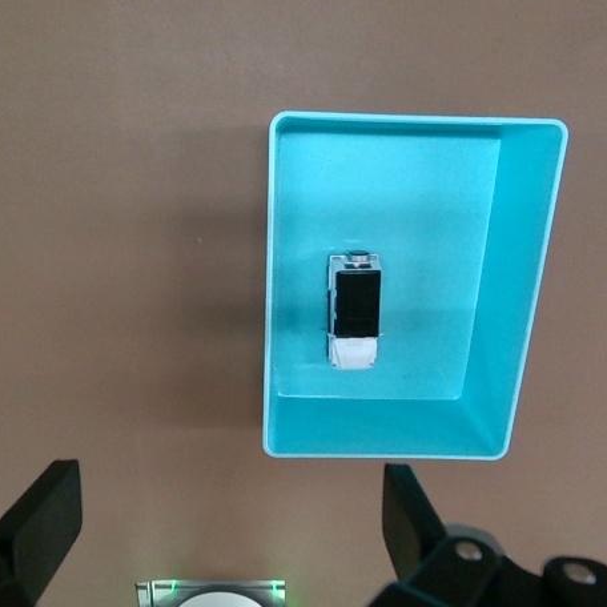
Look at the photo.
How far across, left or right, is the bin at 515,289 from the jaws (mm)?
Right 242 millimeters
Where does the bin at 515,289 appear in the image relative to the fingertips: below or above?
Above
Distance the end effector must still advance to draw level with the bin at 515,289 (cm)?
31.7 centimeters
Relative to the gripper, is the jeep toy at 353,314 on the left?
Nope
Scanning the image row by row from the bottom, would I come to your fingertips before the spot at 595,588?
Nope
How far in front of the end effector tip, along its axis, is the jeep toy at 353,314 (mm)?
349 millimeters
